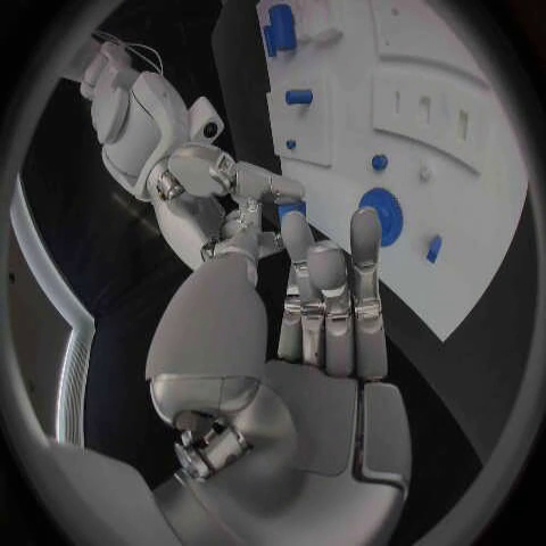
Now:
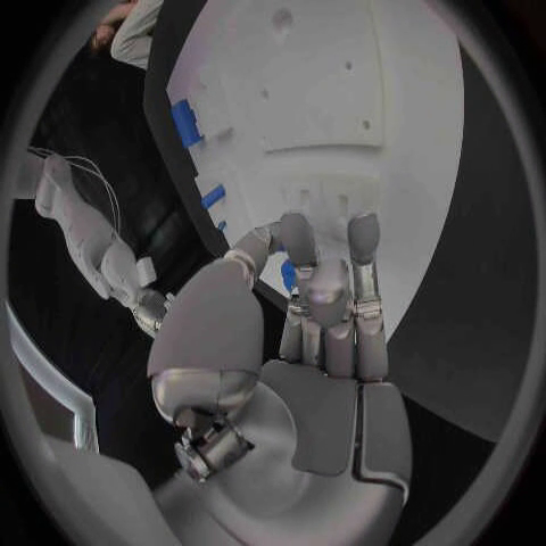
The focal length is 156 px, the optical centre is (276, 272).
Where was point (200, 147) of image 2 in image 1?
[286, 59]
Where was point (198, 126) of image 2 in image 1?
[297, 30]
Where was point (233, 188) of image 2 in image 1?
[324, 94]
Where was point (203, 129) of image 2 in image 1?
[303, 31]
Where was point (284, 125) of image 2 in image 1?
[409, 37]
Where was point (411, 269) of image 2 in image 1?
out of view
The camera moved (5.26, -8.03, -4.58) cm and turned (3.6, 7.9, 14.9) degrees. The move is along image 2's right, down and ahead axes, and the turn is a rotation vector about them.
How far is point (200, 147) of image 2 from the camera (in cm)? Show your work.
Same point in image 1: (286, 59)
Lens distortion: too large to triangulate
Depth ≈ 21.0 cm
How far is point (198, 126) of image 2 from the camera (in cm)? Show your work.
Same point in image 1: (297, 30)
Lens distortion: too large to triangulate
Depth ≈ 16.2 cm
